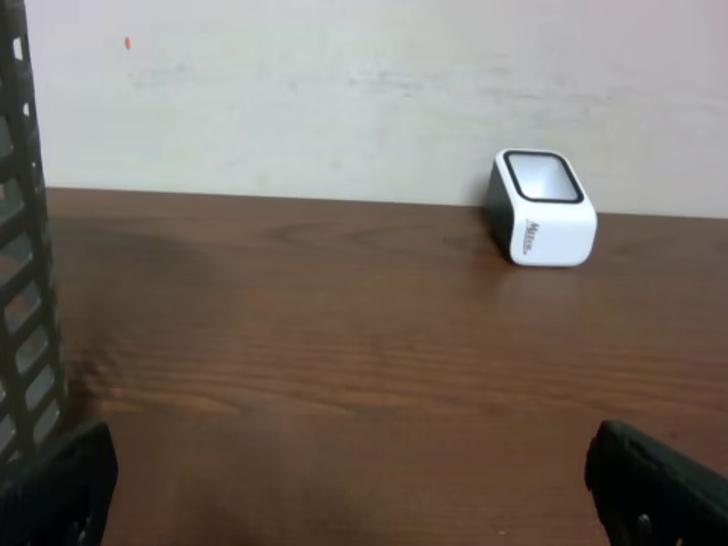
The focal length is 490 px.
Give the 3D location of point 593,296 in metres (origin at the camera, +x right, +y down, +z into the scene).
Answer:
(0.216, 0.022, 0.470)

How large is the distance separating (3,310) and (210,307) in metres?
0.216

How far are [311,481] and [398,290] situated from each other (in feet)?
0.681

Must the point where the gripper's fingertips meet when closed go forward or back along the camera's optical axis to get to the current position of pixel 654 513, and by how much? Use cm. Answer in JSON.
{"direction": "back", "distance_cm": 2.0}

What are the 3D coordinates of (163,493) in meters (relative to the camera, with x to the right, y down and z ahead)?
(-0.106, 0.116, 0.254)

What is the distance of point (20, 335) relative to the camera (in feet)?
0.639

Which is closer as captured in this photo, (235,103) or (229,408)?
(229,408)

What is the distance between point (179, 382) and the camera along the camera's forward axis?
32.0 centimetres

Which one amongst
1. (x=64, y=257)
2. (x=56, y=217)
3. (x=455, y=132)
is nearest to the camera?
(x=64, y=257)

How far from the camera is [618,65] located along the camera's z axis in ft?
1.808

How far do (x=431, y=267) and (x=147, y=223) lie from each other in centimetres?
29.2

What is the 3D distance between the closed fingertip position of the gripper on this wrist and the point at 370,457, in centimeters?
20.8

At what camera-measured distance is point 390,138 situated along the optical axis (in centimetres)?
56.7

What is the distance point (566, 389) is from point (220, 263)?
30.8 cm

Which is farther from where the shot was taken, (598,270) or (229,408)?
(598,270)

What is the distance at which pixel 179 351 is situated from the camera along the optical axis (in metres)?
0.347

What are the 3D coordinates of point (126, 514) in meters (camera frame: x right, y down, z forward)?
(-0.120, 0.122, 0.242)

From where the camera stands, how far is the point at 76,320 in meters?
0.361

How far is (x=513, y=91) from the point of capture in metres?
0.553

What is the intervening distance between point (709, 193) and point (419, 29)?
437 millimetres

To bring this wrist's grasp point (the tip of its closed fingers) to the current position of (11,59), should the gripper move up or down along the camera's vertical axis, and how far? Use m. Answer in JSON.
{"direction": "up", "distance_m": 0.107}

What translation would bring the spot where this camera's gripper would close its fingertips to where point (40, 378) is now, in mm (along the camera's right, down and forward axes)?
(-147, 15, 128)

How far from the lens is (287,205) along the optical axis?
568 mm

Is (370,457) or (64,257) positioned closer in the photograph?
(370,457)

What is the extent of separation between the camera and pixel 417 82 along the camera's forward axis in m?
0.538

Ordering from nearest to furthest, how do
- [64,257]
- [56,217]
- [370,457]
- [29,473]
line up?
[29,473], [370,457], [64,257], [56,217]

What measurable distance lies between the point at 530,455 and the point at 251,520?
170mm
